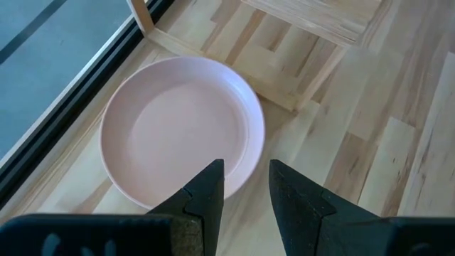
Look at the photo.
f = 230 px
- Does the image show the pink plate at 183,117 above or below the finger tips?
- Above
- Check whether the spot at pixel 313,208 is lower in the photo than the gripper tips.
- Yes
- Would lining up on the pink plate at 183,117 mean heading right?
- No
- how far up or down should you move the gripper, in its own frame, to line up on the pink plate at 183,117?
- Down: 3.3 cm
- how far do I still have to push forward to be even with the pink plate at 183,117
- 19.6 cm
